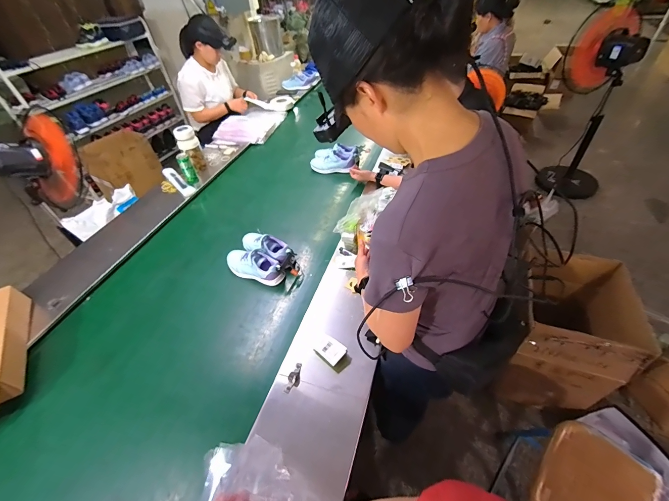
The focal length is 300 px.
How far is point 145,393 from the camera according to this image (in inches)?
31.67

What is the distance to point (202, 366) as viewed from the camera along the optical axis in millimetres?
847

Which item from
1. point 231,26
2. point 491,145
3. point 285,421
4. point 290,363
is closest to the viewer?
point 491,145

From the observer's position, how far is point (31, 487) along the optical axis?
68.1 centimetres

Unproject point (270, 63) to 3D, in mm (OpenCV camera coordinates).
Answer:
(-473, -1370, 2214)

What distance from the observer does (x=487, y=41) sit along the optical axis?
1765mm

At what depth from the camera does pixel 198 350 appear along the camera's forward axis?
88.3 cm

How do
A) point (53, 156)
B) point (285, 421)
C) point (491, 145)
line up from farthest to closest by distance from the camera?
point (53, 156)
point (285, 421)
point (491, 145)

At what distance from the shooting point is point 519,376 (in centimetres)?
122.0

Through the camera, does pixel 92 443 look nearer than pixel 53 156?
Yes

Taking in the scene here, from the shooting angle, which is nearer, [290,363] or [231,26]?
[290,363]

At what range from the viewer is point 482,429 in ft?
4.115

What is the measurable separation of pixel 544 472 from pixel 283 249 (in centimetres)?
93.6

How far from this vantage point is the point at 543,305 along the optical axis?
1.268 m

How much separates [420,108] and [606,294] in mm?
1367

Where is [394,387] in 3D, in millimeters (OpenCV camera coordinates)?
(242, 553, 1222)

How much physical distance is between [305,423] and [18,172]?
66.74 inches

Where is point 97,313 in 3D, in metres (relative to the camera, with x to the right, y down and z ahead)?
(-0.765, 0.205, 0.976)

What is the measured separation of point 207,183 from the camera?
1501mm

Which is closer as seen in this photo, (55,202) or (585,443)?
(585,443)

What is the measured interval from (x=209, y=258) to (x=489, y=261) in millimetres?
961

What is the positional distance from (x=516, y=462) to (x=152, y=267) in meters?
1.540

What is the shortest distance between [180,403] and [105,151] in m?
2.106
